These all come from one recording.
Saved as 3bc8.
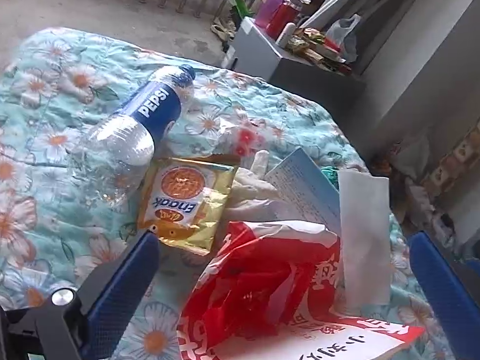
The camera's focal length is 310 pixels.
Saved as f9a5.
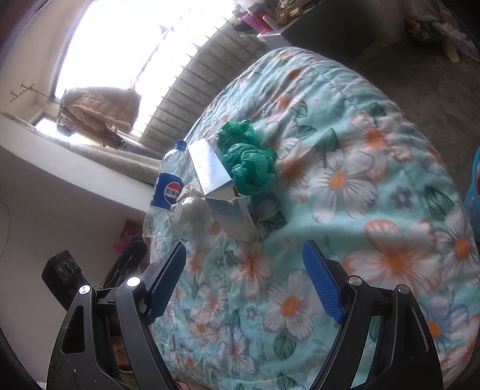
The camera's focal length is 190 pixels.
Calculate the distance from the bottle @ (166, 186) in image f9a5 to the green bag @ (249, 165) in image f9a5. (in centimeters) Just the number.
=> 26.1
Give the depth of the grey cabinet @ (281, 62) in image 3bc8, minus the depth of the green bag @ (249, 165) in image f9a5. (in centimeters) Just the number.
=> 91.5
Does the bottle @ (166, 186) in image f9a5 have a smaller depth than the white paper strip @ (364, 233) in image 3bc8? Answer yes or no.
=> No
